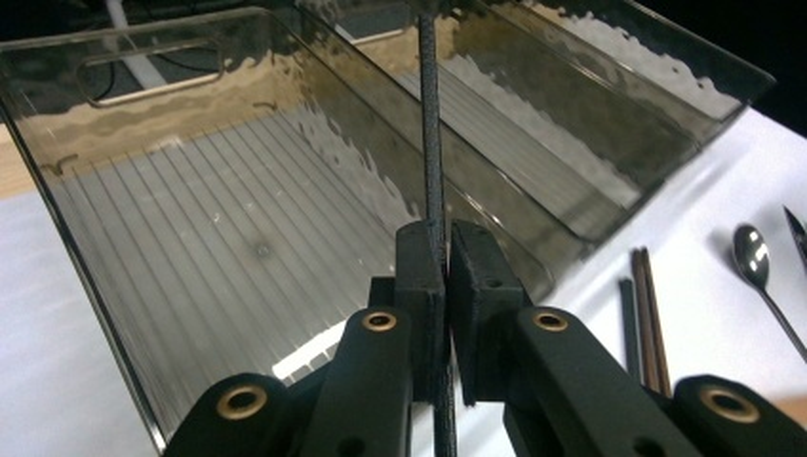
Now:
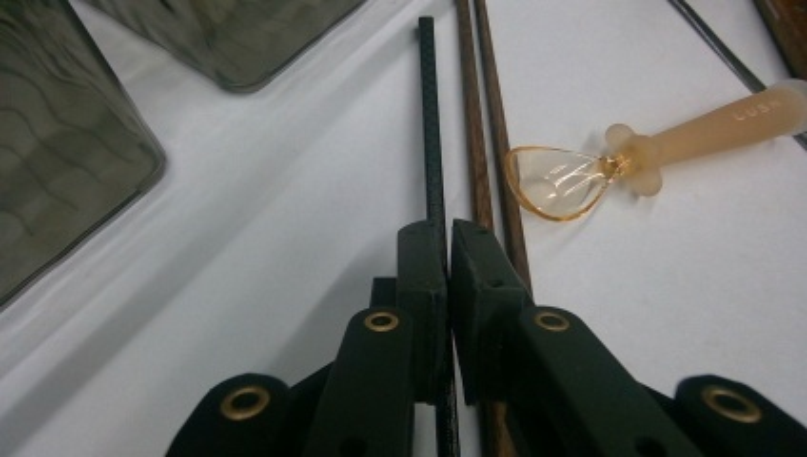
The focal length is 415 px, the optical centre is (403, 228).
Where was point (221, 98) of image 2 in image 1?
hidden
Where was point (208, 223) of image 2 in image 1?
hidden
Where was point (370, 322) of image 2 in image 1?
on the gripper
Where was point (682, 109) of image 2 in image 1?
[774, 384]
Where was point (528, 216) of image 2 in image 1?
hidden
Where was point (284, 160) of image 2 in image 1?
hidden
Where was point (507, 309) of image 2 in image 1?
on the gripper
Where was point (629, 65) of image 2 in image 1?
[739, 343]
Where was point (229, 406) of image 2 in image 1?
on the gripper
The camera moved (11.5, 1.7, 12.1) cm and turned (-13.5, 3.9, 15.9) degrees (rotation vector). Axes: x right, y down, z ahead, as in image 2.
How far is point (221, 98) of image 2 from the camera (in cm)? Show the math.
Same point in image 1: hidden, so can't triangulate
Depth ≈ 14.4 cm
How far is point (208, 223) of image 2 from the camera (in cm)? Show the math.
Same point in image 1: hidden, so can't triangulate
Depth ≈ 12.3 cm
